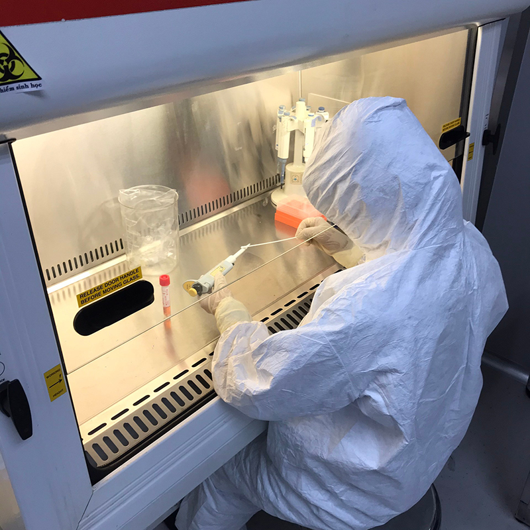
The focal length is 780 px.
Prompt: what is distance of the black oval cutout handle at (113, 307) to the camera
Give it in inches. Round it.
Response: About 53 in from the camera.

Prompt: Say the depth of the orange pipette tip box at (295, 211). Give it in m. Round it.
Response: It's roughly 1.80 m from the lens.

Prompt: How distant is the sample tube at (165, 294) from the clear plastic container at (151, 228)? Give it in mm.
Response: About 185 mm apart.

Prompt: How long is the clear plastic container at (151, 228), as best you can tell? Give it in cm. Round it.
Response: 19 cm, roughly.

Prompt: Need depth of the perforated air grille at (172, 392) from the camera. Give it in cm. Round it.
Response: 144 cm or so.

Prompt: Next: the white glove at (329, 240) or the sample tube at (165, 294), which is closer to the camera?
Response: The closer one is the sample tube.

